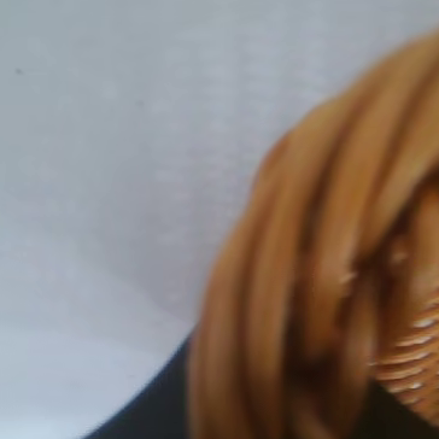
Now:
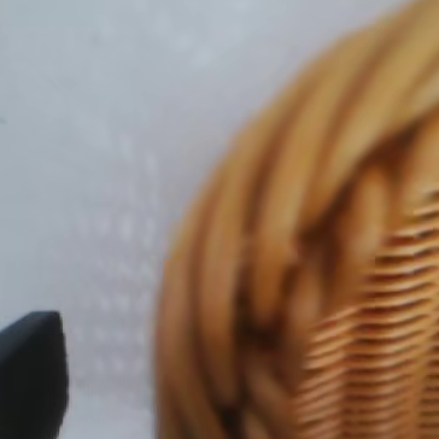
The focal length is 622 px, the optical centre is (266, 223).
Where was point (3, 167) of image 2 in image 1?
[122, 139]
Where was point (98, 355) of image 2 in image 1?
[168, 305]
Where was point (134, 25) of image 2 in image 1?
[236, 40]
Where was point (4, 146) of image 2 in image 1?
[125, 123]
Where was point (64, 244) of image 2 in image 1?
[157, 207]
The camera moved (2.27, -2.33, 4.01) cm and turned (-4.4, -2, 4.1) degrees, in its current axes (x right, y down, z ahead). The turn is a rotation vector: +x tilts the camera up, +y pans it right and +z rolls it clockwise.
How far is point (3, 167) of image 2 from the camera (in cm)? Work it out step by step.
Match in image 1: (122, 139)
Lens distortion: small
With the camera's turn undone = (122, 139) rotated by (4.4, 2, -4.1) degrees = (136, 100)
Disparity in x = 136 - 3 = 133 px
Pixels from centre = 136 - 266 = -130 px
Depth = (focal length * move right - pixels from centre * move ahead) / disparity = (622 * 2.27 - (-130) * 4.01) / 133 = (1411.94 - (-521.3)) / 133 = 1933.24 / 133 = 14.5 cm
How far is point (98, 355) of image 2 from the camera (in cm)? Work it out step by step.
Match in image 1: (168, 305)
Lens distortion: small
With the camera's turn undone = (168, 305) rotated by (4.4, 2, -4.1) degrees = (195, 262)
Disparity in x = 195 - 98 = 97 px
Pixels from centre = 195 - 266 = -71 px
Depth = (focal length * move right - pixels from centre * move ahead) / disparity = (622 * 2.27 - (-71) * 4.01) / 97 = (1411.94 - (-284.71)) / 97 = 1696.65 / 97 = 17.5 cm
